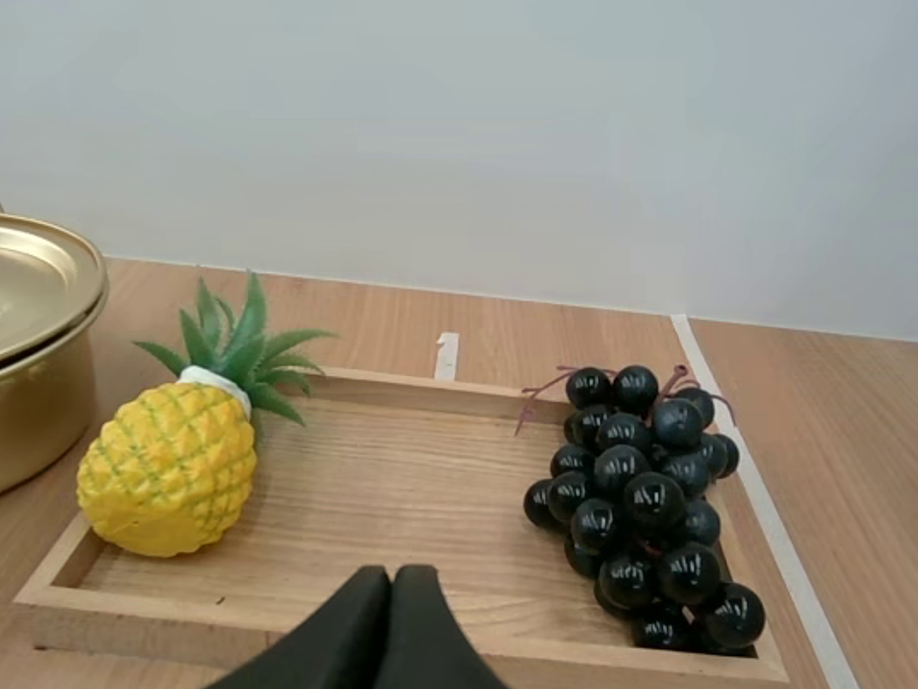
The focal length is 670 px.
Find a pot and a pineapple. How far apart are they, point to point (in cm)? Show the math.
Pot: pixel (12, 286), depth ≈ 29.1 cm
Pineapple: pixel (168, 469), depth ≈ 22.4 cm
Offset in the image plane ≈ 12.6 cm
Depth offset = 29.1 - 22.4 = 6.7 cm
Straight-line distance = √(offset in the image plane² + depth offset²) = √(12.6² + 6.7²) = 14.3 cm
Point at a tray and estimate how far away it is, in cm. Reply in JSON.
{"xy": [407, 471], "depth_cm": 31.1}
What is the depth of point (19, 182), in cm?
44.4
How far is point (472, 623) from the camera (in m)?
0.248
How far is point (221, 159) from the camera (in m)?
0.430
